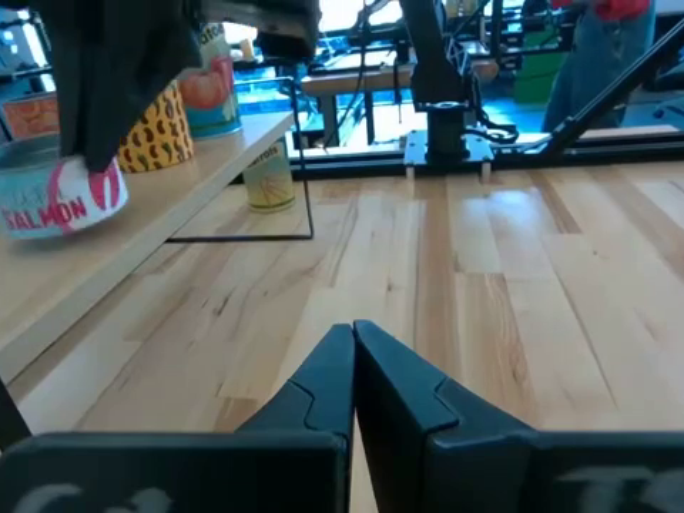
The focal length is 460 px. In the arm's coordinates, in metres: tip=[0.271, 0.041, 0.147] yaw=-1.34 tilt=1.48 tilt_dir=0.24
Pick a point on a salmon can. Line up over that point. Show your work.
Salmon can: at (61, 197)
Where the gripper would land: below the image
Offset right in the image: about -0.116 m
Offset up in the image: about 0.102 m
Image right, in the arm's axes = (cos(yaw), sin(yaw)) = (cos(-1.34), sin(-1.34)) = (0.229, -0.973)
Image up, in the arm's axes = (-sin(yaw), cos(yaw)) = (0.973, 0.229)
Move = offset right * image right + offset up * image up = -0.116 * (0.229, -0.973) + 0.102 * (0.973, 0.229) = (0.073, 0.136) m
New position = tip + move = (0.271, 0.041) + (0.073, 0.136) = (0.344, 0.177) m
Distance to move = sqrt(0.073^2 + 0.136^2) = 0.154 m
Already lined up (within 0.02 m)? 0.154 >= 0.02, so no
